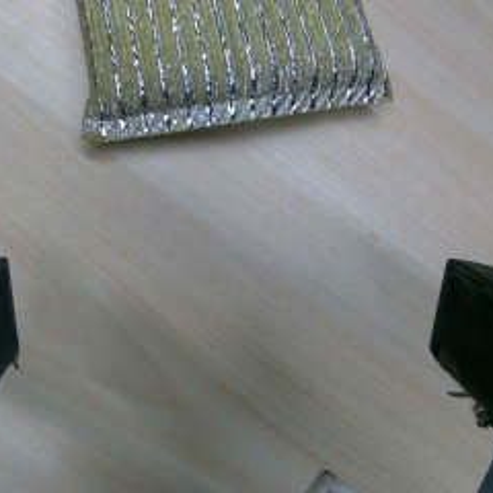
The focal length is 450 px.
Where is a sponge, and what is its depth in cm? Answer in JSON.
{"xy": [233, 56], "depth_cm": 13.2}
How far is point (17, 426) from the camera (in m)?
0.122
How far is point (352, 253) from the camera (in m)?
0.141
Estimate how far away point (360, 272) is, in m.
0.140
